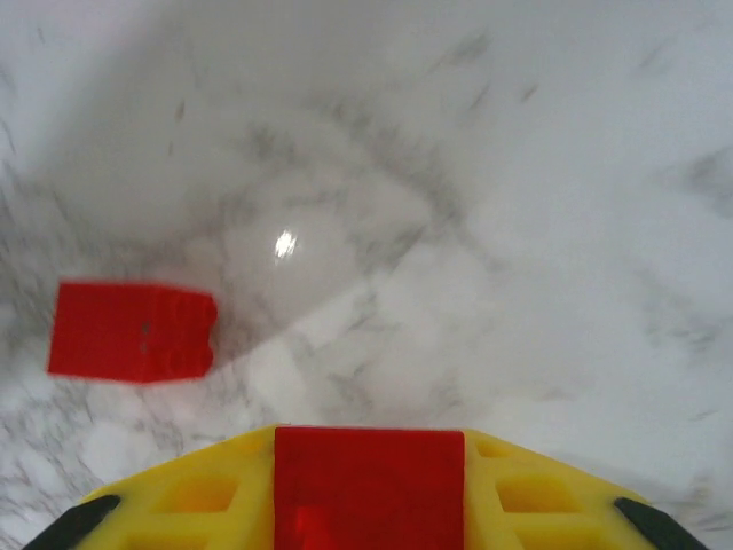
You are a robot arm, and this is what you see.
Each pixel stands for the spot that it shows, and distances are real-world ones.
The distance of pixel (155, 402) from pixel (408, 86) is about 5.9 inches.
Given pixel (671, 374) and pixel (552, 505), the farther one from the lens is pixel (671, 374).
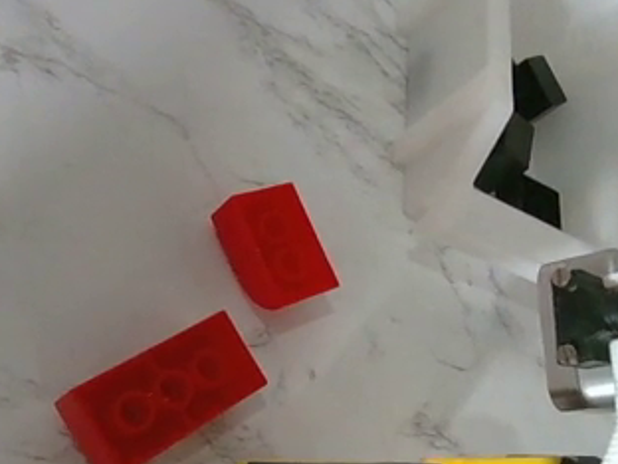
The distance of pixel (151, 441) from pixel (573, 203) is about 10.9 inches.
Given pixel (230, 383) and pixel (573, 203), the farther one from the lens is pixel (573, 203).
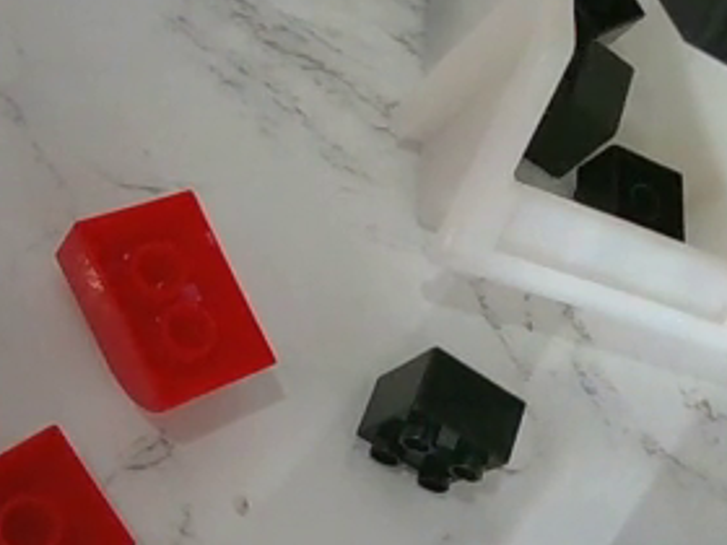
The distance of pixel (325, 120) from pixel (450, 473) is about 4.5 inches.
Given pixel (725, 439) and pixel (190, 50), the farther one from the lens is pixel (725, 439).
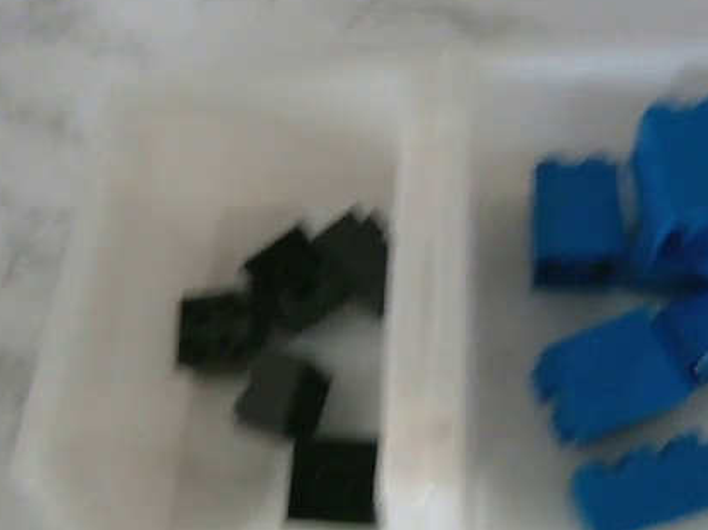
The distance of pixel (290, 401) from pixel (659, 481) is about 4.8 inches.
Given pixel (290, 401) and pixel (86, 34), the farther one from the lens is pixel (86, 34).
